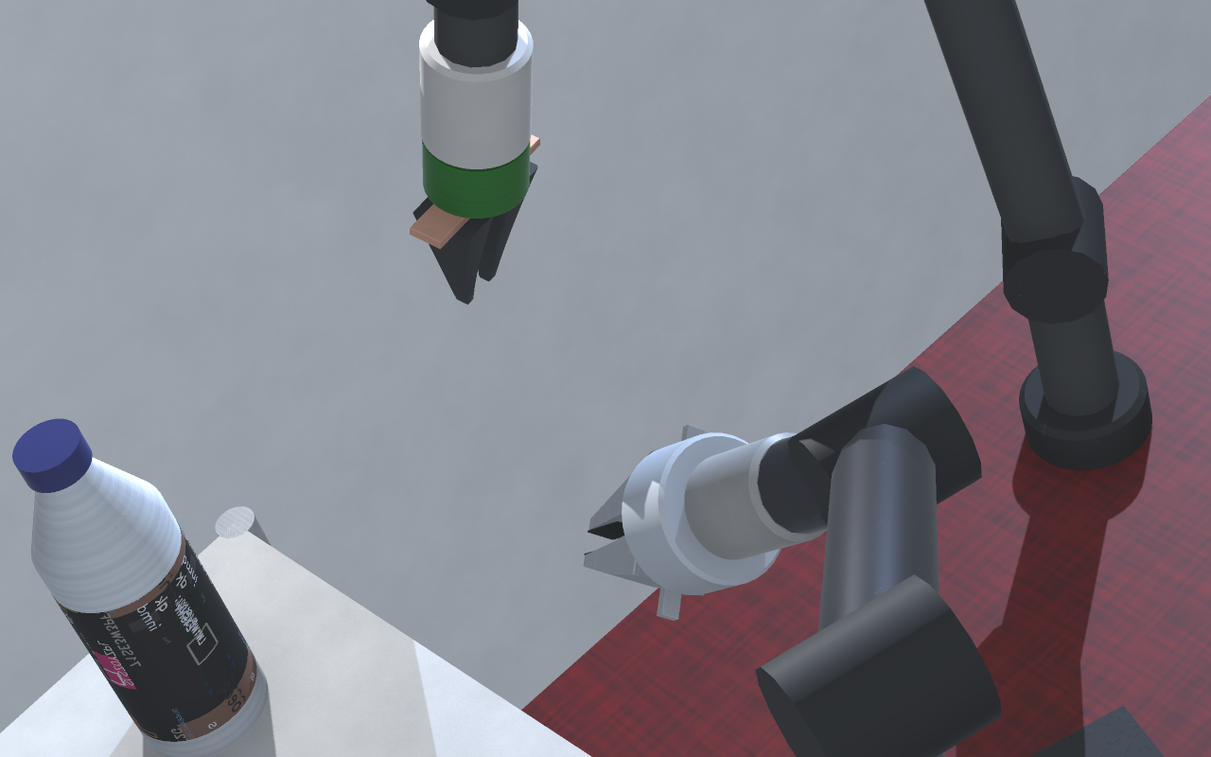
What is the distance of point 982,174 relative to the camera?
6.879ft

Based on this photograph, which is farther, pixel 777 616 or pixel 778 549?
pixel 777 616

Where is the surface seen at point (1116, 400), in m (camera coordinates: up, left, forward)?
(-0.013, -0.307, 1.567)

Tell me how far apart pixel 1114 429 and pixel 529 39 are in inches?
16.88

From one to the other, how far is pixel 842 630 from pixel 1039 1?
119.5 centimetres

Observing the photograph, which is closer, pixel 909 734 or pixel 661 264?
pixel 909 734

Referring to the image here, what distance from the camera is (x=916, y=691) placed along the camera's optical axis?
935 millimetres

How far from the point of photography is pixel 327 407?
5.668 ft

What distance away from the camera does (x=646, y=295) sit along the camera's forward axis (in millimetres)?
1890

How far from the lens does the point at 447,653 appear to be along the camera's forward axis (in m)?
1.91

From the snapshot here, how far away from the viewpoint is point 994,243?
214.7 cm

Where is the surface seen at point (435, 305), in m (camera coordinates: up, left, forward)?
(0.049, 0.114, 1.754)

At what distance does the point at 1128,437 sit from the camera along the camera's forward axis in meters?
1.56

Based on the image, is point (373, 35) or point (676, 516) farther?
point (373, 35)

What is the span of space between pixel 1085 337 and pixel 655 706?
1.093 feet

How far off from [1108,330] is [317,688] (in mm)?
577

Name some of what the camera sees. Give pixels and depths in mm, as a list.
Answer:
- bottle [138,597]: 1108 mm

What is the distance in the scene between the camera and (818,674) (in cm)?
93.8
